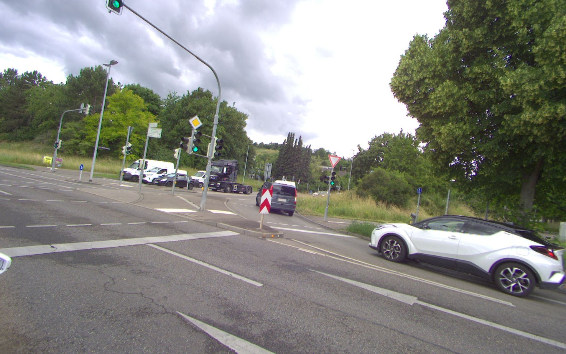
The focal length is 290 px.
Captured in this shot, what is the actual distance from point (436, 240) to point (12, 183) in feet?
56.8

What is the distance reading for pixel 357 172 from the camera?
45.3m

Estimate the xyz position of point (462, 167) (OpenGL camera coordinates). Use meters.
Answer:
(7.19, 0.69, -11.78)

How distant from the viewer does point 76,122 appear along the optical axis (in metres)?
44.3

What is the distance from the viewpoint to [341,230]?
14.9m

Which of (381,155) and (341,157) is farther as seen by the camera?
(381,155)

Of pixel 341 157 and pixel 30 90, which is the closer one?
pixel 341 157

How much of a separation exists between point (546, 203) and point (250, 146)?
64.7 m

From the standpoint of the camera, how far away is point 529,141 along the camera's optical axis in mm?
8814

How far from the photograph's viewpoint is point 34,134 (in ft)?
180

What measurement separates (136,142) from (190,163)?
10.9 metres

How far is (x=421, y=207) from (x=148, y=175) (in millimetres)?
27165

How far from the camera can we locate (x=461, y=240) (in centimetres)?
695

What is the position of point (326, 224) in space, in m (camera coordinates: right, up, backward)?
(2.44, -2.20, -16.81)

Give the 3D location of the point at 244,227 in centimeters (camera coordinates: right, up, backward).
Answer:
(-122, -125, -896)

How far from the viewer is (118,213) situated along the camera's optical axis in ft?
29.8

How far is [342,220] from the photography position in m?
19.7

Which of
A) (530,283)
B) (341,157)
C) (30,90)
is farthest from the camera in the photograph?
(30,90)

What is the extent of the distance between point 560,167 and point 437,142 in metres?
3.85

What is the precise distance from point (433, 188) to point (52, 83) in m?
69.8

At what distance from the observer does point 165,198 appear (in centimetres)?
1573

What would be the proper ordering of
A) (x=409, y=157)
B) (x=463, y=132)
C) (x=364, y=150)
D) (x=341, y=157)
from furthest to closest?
(x=364, y=150), (x=409, y=157), (x=341, y=157), (x=463, y=132)

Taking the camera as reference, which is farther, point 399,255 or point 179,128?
point 179,128
